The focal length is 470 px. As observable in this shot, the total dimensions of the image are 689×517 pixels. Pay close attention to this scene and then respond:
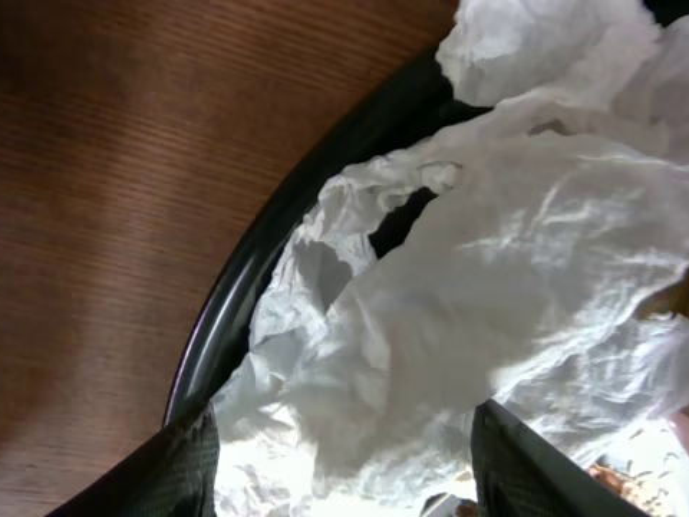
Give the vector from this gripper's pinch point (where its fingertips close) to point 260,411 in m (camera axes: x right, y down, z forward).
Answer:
(-0.023, 0.007, 0.030)

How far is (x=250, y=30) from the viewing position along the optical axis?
4.90 inches

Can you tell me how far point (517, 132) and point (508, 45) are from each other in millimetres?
20

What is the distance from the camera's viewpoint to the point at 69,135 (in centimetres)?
12.8

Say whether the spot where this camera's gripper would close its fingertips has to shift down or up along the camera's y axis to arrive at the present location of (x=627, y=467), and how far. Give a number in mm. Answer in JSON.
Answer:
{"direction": "down", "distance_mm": 47}

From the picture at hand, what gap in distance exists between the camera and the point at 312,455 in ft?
0.360

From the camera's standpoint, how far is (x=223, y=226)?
0.141 metres

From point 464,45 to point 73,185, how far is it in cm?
11.1

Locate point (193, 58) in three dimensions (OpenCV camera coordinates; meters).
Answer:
(-0.041, -0.054, 0.125)

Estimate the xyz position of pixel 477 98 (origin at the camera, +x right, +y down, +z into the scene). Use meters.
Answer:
(0.031, -0.037, 0.108)

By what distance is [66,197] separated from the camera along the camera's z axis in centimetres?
13.3

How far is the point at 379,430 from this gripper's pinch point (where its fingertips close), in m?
0.009

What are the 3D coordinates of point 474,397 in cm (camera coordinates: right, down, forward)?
(2.5, 2.6, 8.8)

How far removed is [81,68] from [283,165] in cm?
5.8

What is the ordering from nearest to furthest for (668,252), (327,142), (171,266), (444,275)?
(668,252) → (444,275) → (327,142) → (171,266)

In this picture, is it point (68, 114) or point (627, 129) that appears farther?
point (68, 114)

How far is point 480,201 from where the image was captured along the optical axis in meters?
0.093

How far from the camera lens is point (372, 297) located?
10.7 centimetres

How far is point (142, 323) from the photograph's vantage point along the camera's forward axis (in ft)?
0.487

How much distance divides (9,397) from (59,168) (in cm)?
7.9

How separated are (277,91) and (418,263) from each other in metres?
0.066

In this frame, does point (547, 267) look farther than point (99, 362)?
No

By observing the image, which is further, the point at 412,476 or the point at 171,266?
the point at 171,266

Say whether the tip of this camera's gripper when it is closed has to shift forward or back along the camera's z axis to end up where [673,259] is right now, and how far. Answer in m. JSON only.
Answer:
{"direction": "back", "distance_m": 0.022}

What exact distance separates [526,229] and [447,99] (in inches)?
1.76

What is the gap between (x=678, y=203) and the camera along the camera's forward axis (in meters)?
0.074

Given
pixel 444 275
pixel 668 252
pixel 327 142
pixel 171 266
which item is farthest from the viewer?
pixel 171 266
